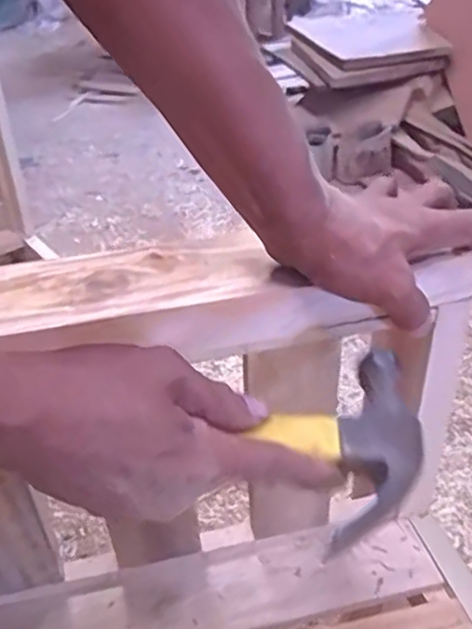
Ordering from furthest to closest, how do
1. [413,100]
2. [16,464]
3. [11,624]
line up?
[413,100]
[11,624]
[16,464]

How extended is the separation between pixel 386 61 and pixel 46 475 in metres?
2.346

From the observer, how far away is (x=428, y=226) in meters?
0.410

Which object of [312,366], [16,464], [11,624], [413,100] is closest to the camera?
[16,464]

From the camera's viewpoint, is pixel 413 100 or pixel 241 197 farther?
pixel 413 100

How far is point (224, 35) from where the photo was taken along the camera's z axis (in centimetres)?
31.8

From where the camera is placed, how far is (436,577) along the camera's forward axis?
51.5 centimetres

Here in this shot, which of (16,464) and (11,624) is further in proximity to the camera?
(11,624)

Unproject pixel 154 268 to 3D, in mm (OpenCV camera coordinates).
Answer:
(-57, -31, 443)

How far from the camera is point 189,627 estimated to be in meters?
0.485

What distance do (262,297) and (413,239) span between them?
10.2cm

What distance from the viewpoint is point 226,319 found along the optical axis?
1.359ft

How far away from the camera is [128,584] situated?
519mm

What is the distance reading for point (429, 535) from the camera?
0.552 meters

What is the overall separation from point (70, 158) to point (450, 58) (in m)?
1.444

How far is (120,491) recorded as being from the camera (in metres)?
0.291

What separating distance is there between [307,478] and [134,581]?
0.272m

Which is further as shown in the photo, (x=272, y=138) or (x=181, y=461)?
(x=272, y=138)

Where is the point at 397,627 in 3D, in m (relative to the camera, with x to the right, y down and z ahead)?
(0.129, 0.251, 0.481)

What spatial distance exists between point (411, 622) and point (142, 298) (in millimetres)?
334

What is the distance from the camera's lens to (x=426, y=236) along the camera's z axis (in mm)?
408

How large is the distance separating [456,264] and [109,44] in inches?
10.45

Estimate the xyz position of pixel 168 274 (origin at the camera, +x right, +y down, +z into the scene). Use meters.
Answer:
(-0.046, -0.027, 0.437)
